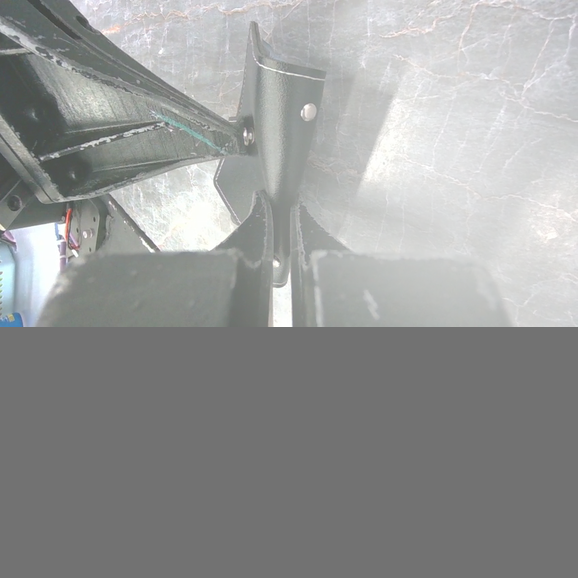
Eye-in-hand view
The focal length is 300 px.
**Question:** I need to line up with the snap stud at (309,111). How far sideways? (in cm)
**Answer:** 1.0 cm to the right, more or less.

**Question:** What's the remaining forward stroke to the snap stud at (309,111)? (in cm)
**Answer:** Looks like 0.8 cm.

